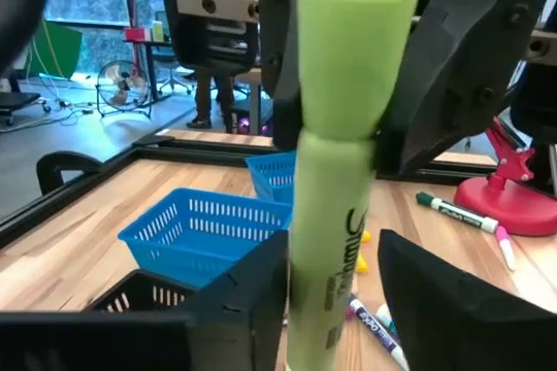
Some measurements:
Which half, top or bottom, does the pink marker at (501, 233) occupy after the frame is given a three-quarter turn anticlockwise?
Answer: Bottom.
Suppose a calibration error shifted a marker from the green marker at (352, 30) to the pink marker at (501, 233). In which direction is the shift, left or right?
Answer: Right.
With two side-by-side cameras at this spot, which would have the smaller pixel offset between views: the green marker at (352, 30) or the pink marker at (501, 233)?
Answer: The pink marker.
